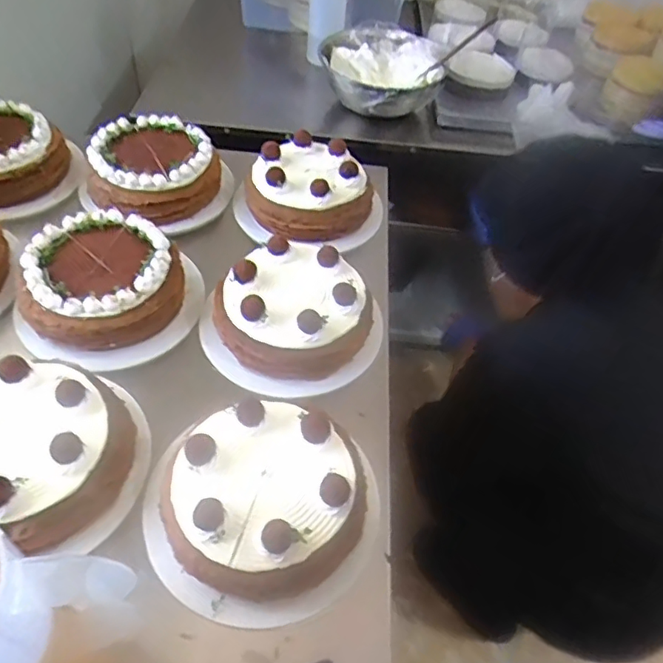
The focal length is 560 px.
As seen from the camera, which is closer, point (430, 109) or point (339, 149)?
point (339, 149)

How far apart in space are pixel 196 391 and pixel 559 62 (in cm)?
104.9

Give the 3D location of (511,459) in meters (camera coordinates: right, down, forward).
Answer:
(0.274, 0.195, 0.854)

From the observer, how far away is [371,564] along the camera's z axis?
0.497 meters

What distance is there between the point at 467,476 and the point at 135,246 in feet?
2.032

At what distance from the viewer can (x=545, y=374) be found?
1211mm

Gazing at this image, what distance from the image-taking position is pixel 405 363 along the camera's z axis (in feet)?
5.134

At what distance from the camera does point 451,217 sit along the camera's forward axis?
1.163 meters

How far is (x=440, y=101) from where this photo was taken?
1.022m

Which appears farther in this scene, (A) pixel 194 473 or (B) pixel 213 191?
(B) pixel 213 191

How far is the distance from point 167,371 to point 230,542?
0.916 ft

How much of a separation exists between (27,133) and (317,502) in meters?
0.647

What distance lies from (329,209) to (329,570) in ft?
1.487

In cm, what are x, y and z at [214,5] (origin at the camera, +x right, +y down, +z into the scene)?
(-26.8, -75.1, 129.3)

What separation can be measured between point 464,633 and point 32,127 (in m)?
1.187

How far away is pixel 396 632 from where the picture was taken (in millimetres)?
1122

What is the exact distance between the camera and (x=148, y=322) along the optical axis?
62.0 cm

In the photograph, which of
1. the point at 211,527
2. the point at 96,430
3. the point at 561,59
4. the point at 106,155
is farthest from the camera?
the point at 561,59

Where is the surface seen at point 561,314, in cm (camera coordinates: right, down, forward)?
(43.4, -3.1, 105.6)

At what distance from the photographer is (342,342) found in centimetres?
60.5

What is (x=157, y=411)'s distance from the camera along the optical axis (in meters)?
0.685

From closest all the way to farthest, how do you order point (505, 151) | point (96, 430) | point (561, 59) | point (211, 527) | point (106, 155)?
point (211, 527), point (96, 430), point (106, 155), point (505, 151), point (561, 59)
